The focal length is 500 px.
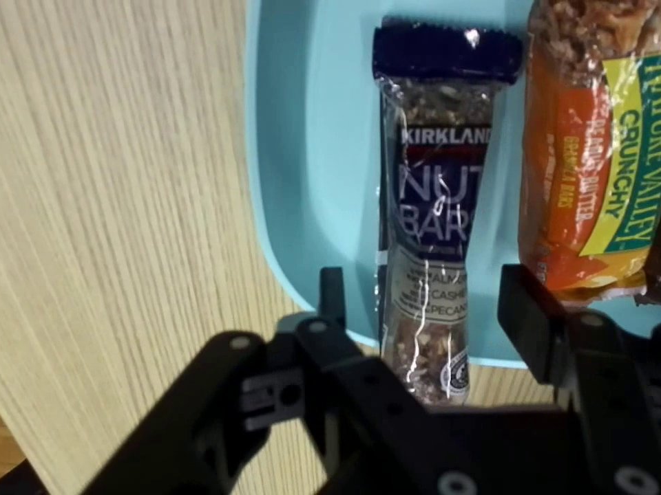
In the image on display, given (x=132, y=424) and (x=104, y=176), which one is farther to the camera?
(x=132, y=424)

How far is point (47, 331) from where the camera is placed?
0.27m

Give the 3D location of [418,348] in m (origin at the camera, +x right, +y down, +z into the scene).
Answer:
(0.032, 0.037, 0.186)

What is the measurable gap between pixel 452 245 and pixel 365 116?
0.185ft

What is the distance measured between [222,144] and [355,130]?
0.05 m

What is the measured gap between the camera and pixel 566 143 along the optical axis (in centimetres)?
14.9

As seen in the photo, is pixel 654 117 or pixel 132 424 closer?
pixel 654 117

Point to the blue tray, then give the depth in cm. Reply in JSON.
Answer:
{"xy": [280, 137], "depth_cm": 17.4}

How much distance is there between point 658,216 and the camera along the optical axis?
163 mm

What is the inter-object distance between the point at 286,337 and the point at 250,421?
0.02 meters

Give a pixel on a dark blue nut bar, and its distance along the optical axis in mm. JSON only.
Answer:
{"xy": [437, 206], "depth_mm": 166}

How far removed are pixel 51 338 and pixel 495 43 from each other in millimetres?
261

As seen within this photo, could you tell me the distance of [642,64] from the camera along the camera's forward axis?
0.13 meters

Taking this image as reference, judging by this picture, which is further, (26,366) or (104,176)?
(26,366)

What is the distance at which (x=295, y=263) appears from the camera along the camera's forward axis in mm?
197

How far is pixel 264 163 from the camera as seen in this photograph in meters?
0.17

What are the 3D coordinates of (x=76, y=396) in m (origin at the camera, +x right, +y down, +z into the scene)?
(-0.152, 0.089, 0.303)

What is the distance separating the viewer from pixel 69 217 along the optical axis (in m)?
0.23

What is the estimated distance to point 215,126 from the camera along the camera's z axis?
0.631 ft
